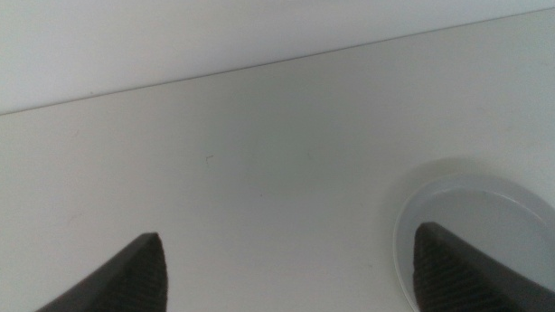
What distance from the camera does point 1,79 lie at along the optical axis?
447 mm

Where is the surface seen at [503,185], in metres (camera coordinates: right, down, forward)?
(0.251, 0.033, 0.451)

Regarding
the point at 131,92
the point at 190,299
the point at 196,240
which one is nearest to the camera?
the point at 190,299

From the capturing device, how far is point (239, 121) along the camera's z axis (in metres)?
0.494

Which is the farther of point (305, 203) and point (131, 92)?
point (131, 92)

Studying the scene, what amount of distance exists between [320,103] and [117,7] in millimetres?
248

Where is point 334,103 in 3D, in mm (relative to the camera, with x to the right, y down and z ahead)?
(72, -66, 509)

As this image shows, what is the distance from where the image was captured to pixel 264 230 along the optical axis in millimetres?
424

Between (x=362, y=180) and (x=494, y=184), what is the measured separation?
147mm

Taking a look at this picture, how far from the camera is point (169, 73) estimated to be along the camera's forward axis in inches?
19.81

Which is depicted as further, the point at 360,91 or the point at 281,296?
the point at 360,91

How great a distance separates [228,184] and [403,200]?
0.631 feet

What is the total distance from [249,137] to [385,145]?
0.525ft

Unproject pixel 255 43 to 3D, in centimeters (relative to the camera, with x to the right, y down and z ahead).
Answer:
(-2.7, -13.6, 49.7)

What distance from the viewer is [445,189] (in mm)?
442

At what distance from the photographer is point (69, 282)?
394 millimetres

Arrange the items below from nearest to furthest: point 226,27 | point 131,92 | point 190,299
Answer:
point 190,299 < point 226,27 < point 131,92

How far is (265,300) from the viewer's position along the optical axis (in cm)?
38.8

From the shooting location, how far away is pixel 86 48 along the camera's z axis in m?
0.443

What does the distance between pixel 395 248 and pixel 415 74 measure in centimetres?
24.6

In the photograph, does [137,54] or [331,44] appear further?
[331,44]

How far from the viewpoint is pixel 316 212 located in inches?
17.11

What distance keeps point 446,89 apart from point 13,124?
1.743ft
